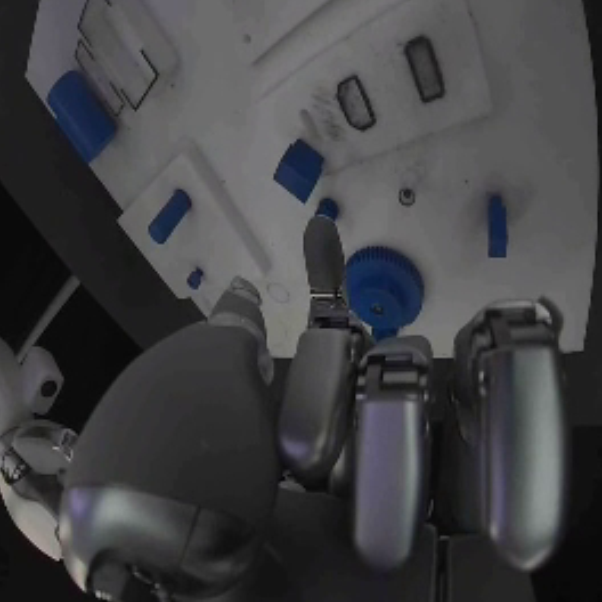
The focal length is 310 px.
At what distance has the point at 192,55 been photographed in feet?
0.546

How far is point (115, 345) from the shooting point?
144.7cm

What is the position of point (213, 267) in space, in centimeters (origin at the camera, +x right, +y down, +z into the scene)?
(-8.4, -2.6, 28.8)

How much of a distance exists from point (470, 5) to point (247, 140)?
0.146 m

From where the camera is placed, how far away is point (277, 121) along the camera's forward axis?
0.171 m

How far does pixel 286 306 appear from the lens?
1.007 feet

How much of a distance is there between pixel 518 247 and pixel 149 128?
27.4 cm

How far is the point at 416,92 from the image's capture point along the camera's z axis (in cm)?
13.1

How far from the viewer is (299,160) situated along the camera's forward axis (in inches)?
6.46

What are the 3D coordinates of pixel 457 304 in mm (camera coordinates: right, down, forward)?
(115, 2, 214)

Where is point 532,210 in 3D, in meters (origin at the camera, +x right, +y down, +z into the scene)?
(0.131, -0.041, 0.146)

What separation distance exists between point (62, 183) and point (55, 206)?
0.250ft

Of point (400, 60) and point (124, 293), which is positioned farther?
point (124, 293)

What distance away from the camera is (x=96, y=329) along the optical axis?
4.576 ft

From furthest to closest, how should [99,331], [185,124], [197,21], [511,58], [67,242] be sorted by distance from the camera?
[99,331] → [67,242] → [185,124] → [197,21] → [511,58]

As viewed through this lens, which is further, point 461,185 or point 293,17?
point 461,185

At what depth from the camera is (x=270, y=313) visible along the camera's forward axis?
1.071 feet

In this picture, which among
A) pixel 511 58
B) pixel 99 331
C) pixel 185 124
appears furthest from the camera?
pixel 99 331

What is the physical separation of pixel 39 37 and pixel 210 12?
8.01 inches

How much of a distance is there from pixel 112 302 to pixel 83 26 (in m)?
0.483

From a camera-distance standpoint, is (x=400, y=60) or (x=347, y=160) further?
(x=347, y=160)

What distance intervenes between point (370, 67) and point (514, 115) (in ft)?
0.240

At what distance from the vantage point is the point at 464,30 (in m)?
0.104
